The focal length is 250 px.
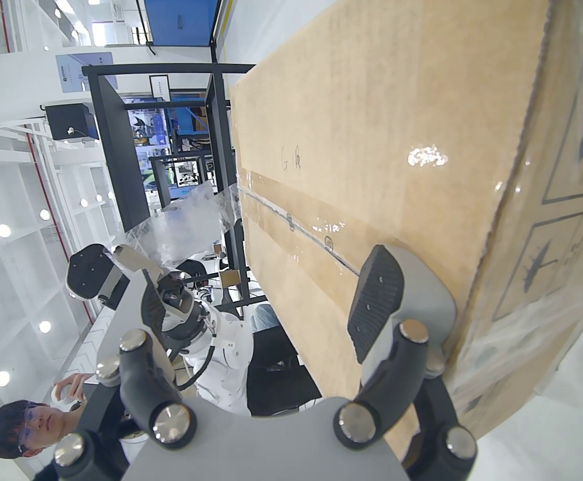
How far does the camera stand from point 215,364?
0.382 metres

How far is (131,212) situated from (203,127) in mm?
3692

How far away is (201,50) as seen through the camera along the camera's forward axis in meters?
4.137

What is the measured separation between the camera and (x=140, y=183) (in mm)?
995

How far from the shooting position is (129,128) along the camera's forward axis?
95.7 centimetres

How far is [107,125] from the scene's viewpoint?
668mm

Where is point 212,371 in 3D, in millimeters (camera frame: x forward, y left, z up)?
(383, 129, -213)

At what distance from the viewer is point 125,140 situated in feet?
2.824

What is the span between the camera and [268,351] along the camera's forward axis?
3.300ft

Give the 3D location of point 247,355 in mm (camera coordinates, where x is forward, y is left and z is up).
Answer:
(416, 79, -202)

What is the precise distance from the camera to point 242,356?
0.402m

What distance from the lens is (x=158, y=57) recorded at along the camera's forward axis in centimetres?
390.1

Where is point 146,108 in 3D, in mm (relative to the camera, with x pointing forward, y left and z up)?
(950, 599, 535)
